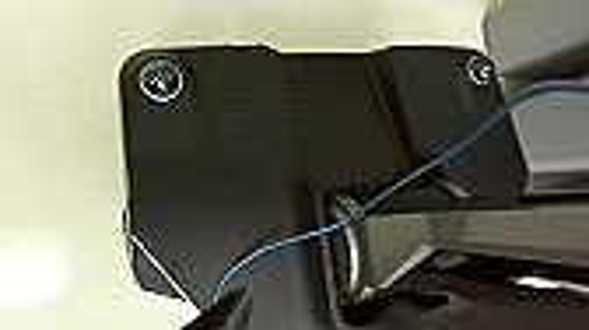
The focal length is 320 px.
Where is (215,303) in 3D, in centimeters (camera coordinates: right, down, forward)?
(-2.8, 4.9, 11.3)

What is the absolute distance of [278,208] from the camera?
40.9 cm

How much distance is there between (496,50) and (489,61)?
0.48 metres

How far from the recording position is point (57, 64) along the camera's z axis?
0.64m

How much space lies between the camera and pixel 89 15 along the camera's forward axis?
0.67 meters

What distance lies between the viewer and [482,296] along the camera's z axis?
0.25 metres

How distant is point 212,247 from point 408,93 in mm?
388

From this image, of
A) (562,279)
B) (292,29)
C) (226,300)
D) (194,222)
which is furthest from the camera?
(292,29)

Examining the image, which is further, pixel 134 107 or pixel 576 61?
pixel 576 61

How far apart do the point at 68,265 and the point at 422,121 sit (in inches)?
27.28

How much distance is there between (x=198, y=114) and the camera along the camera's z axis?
421 millimetres

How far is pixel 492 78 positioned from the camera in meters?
0.58

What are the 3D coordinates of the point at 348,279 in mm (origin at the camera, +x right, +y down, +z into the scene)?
(61, 127, 354)

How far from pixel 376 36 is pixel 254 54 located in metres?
0.54

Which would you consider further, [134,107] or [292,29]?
[292,29]

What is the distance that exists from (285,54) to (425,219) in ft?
1.16

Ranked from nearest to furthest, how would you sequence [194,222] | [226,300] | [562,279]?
1. [226,300]
2. [562,279]
3. [194,222]

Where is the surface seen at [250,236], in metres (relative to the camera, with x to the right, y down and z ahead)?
(-0.054, 0.089, 0.395)

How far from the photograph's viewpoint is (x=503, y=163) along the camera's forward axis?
0.56m

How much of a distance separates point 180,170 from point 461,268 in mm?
331

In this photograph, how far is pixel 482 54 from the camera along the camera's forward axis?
0.58 m

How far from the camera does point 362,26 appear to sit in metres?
0.86

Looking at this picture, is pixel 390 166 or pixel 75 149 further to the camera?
pixel 75 149
